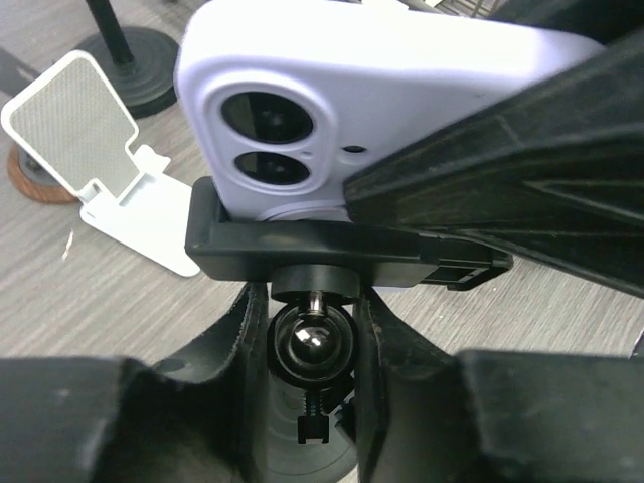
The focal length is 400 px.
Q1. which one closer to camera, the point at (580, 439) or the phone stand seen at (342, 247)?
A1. The point at (580, 439).

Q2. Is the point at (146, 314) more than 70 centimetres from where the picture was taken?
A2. No.

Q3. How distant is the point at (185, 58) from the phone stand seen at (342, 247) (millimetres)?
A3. 60 millimetres.

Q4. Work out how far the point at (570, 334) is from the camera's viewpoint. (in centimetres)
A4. 30.1 centimetres.

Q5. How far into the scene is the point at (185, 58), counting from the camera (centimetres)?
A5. 5.9 centimetres.

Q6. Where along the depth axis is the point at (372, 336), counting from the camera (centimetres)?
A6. 10.2 centimetres.

